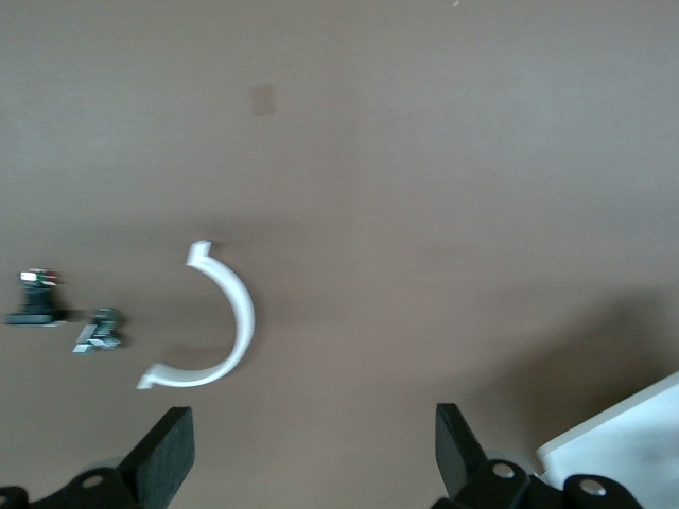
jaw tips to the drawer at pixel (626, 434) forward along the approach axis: 0.179 metres
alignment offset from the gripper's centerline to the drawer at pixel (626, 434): 0.255 metres right / 0.105 metres down
